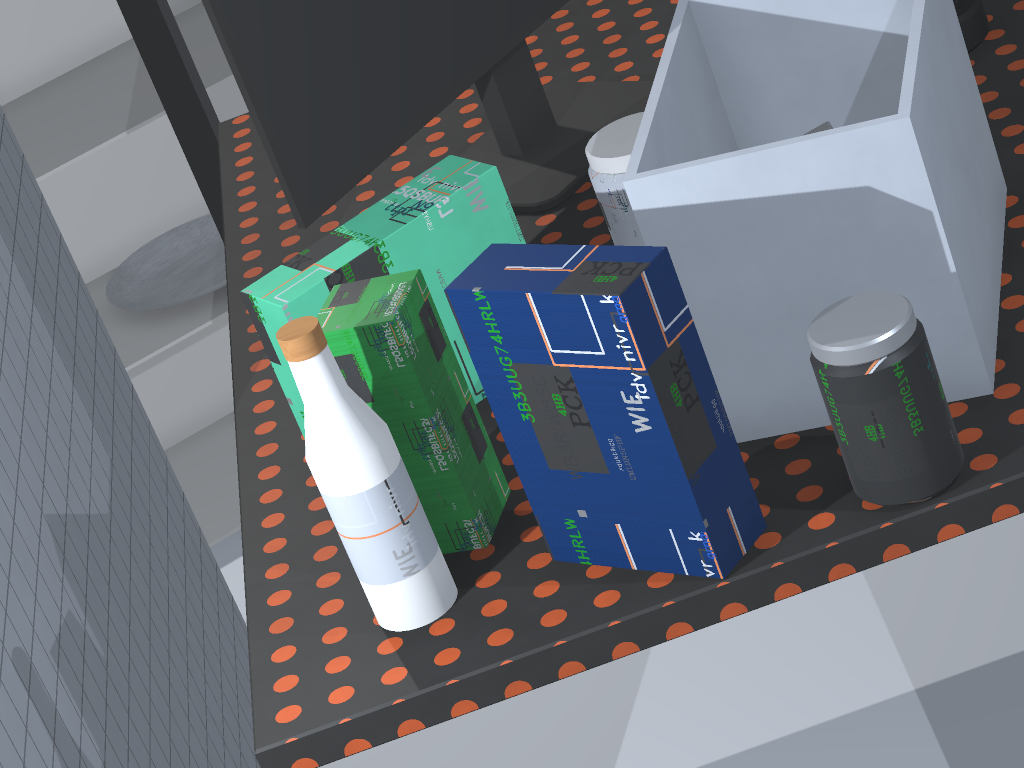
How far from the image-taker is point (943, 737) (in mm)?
2847

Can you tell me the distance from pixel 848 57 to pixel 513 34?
442 mm

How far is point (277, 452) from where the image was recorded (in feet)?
7.296

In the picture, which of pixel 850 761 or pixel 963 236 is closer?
pixel 963 236

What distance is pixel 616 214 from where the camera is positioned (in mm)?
2215

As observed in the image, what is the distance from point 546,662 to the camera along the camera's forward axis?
186.4 centimetres

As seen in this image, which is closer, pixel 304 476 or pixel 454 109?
pixel 304 476

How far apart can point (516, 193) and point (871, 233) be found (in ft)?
2.062

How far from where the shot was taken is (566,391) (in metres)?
1.833

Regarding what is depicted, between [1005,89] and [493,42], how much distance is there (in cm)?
45.3

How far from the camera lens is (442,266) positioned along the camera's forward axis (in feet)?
6.997

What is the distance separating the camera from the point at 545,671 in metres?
1.867

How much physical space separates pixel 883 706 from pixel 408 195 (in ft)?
3.360

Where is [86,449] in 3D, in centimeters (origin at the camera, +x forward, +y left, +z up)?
(267.4, 40.6, -6.2)

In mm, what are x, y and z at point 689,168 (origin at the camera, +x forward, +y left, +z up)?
(1886, -119, 145)

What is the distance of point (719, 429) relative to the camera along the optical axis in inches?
72.49

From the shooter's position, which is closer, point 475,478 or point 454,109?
point 475,478

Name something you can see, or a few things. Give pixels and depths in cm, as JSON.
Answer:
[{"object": "monitor", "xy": [398, 77], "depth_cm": 238.6}, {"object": "jar", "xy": [884, 399], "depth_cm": 180.9}]
